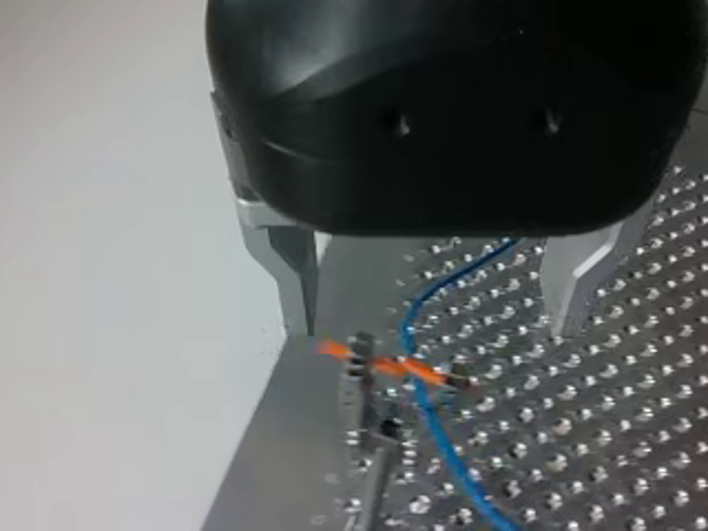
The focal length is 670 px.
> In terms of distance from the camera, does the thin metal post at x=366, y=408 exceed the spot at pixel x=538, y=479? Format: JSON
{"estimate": false}
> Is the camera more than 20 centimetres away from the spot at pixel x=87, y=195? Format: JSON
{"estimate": true}
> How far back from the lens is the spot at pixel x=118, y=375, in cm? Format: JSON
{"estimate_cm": 35.2}
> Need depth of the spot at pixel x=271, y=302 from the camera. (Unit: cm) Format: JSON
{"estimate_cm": 38.1}
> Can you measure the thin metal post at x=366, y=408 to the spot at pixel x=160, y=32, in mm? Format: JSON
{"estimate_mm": 424}
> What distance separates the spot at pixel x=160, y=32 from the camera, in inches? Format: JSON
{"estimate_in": 20.8}
